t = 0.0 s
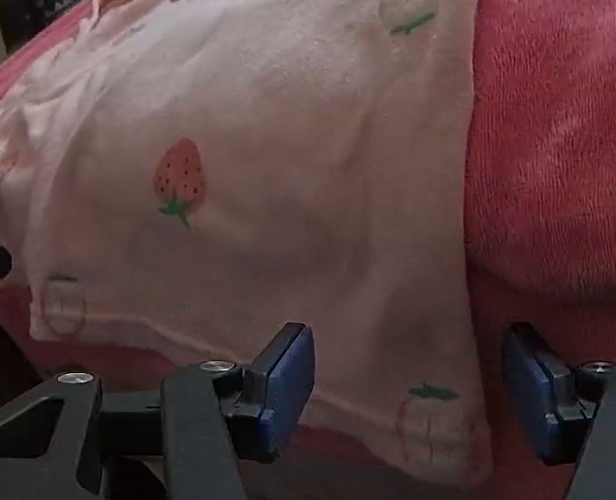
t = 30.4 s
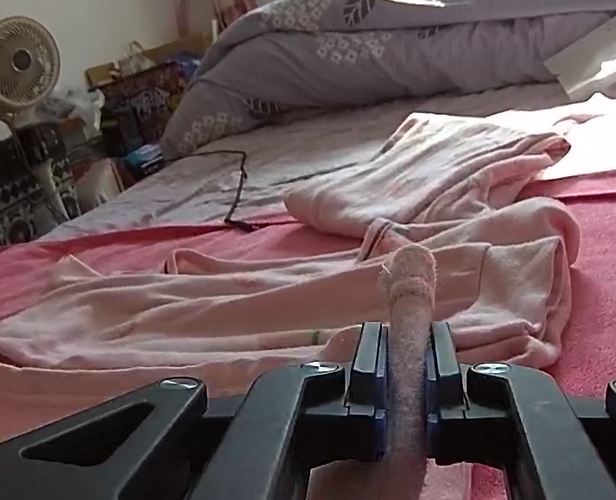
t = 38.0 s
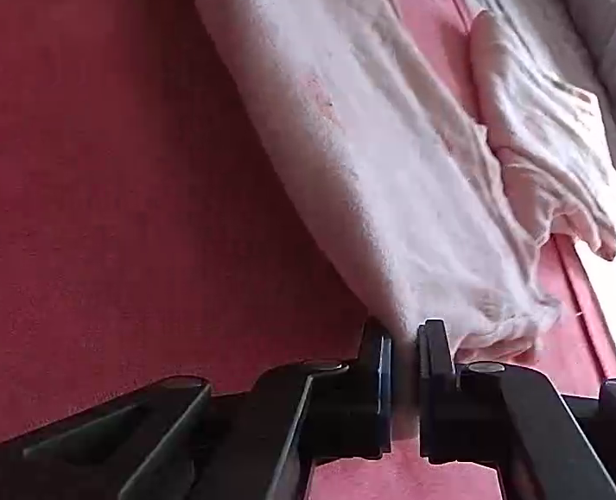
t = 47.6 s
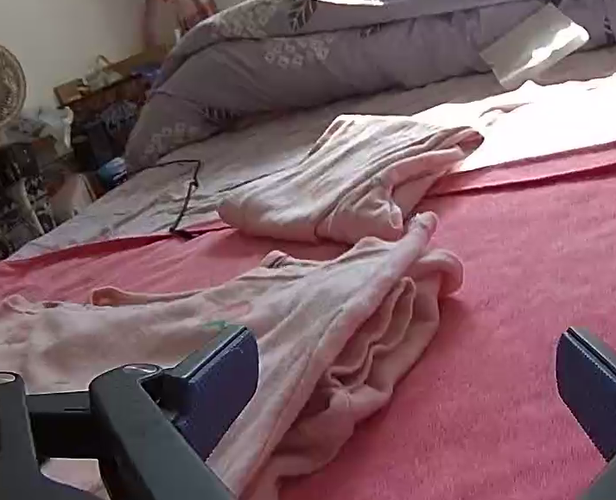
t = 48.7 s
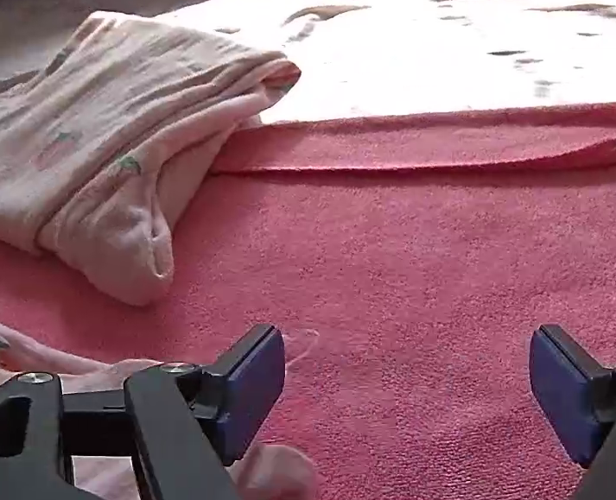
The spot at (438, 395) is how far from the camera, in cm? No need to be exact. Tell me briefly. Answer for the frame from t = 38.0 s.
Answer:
Roughly 10 cm from the viewpoint.
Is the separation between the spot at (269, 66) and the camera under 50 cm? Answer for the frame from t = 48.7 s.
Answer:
Yes.
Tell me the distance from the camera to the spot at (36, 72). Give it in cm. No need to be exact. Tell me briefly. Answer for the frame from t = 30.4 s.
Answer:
Close to 166 cm.
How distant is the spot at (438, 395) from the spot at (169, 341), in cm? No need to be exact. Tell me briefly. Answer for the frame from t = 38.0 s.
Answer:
They're about 9 cm apart.
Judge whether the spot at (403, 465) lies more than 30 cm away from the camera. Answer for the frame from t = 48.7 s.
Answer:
No.
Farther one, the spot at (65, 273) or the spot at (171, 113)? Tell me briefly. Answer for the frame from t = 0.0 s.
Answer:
That would be the spot at (65, 273).
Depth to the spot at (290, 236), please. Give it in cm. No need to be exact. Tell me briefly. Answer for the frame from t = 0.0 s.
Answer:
18 cm, roughly.
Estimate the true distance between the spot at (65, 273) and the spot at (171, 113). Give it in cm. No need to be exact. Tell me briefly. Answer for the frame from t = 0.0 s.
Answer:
About 12 cm apart.
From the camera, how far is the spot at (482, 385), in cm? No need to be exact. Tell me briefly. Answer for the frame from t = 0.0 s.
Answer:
Close to 15 cm.
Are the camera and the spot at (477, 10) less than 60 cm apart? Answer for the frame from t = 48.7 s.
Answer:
Yes.
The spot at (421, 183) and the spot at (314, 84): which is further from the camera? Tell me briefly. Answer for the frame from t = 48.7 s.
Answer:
The spot at (314, 84) sits farther back.
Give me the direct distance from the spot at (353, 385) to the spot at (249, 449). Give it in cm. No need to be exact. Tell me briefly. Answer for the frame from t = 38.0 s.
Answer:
roughly 3 cm
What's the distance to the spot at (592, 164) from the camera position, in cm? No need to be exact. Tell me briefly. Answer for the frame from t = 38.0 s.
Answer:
Close to 54 cm.
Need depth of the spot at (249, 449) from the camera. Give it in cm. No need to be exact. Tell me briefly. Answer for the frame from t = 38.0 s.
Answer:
It's about 8 cm away.
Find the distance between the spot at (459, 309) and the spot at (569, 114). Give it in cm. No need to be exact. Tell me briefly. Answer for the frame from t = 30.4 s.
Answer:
The distance is about 50 cm.
